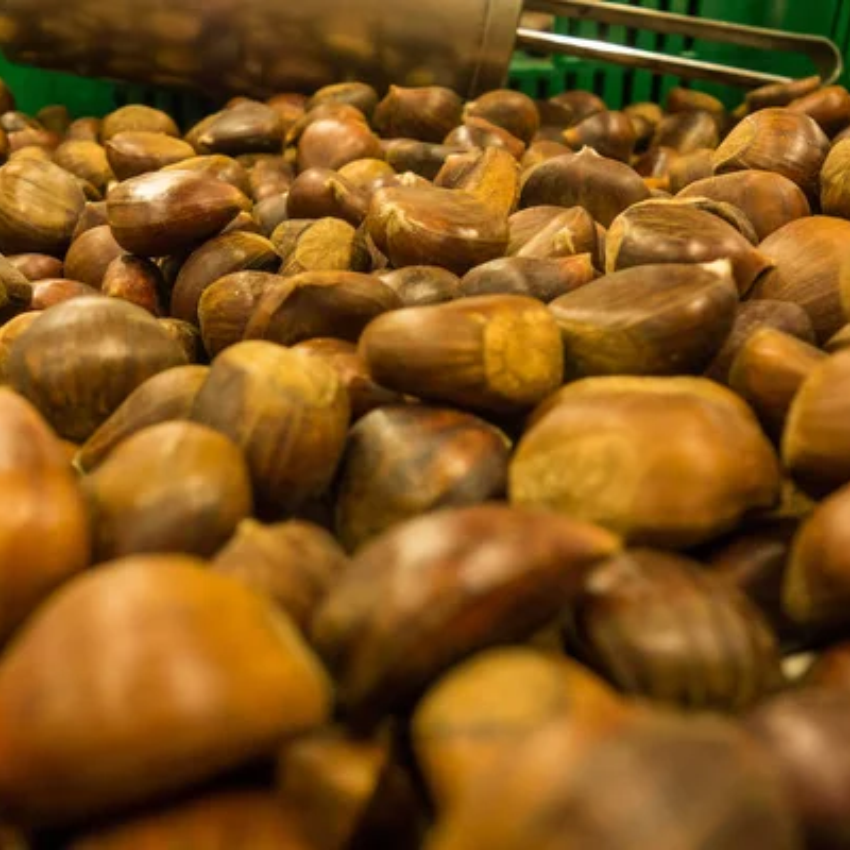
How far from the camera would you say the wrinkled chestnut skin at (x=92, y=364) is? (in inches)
8.7 in
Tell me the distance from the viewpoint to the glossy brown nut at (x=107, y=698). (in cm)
14.4 cm
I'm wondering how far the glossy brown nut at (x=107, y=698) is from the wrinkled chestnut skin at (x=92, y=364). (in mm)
86 mm
